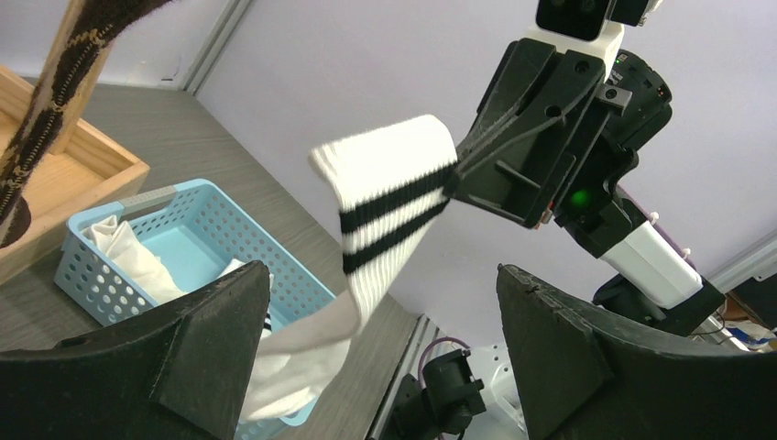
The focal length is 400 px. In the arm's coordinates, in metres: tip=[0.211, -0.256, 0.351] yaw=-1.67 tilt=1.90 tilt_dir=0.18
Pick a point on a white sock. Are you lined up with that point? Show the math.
White sock: at (387, 167)
Spot straight below the gripper: (362, 290)
Gap right in the image ≈ -0.020 m, after correcting for the viewing angle (in raw pixels, the point is right of the landing spot)
Gap up in the image ≈ 0.018 m
Image right, in the arm's axes = (cos(yaw), sin(yaw)) = (cos(-1.67), sin(-1.67)) = (-0.099, -0.995)
Image up, in the arm's axes = (-sin(yaw), cos(yaw)) = (0.995, -0.099)
Move = gap right × image right + gap up × image up = -0.020 × (-0.099, -0.995) + 0.018 × (0.995, -0.099) = (0.020, 0.018) m
Target = tip + move = (0.211, -0.256) + (0.020, 0.018) = (0.231, -0.238) m
Length of the move = √(0.020² + 0.018²) = 0.027 m
Lined up (within 0.02 m)? 0.027 ≥ 0.02, so no
